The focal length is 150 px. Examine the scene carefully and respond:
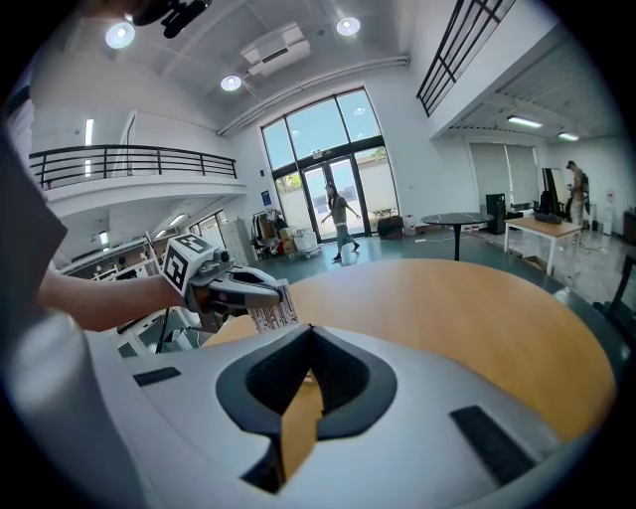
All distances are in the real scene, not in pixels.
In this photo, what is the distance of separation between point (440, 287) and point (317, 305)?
367 mm

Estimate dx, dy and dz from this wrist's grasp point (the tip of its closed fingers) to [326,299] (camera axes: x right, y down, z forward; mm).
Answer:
(47, 102, 366)

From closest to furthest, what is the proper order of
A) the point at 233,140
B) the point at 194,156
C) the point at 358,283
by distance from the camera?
the point at 358,283
the point at 194,156
the point at 233,140

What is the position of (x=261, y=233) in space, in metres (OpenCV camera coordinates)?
(-1.584, -0.581, 4.389)

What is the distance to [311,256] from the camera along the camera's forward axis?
12.335 ft

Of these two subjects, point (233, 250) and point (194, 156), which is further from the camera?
point (233, 250)

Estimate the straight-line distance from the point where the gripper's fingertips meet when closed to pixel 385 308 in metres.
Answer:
0.324

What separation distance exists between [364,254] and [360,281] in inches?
106.61

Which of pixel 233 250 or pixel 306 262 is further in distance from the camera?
pixel 233 250

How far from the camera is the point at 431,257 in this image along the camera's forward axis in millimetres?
2114

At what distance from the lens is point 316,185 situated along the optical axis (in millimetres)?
4173

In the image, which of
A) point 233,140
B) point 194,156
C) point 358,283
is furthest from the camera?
point 233,140

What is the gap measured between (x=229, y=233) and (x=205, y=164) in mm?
2369

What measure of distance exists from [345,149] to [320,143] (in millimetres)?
743

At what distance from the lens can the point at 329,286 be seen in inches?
21.50

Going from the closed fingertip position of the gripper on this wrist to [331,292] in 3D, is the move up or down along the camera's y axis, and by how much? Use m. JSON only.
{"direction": "down", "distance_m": 0.087}

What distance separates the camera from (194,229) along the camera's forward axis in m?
6.113

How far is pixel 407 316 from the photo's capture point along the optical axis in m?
0.299

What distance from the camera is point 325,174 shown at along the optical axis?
3.987 metres

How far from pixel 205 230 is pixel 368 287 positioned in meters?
7.455

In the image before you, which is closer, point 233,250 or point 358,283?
point 358,283

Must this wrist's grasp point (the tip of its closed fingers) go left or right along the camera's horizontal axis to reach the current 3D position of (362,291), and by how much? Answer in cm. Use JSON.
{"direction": "right", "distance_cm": 16.1}

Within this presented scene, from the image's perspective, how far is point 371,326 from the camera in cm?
31.0

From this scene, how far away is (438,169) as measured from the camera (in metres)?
2.823

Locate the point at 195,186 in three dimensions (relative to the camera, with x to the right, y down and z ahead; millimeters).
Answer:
(-2943, -1634, 2960)

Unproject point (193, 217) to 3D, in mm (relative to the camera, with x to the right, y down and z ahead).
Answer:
(-5409, -1571, 5556)

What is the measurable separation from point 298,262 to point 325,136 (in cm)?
360.0
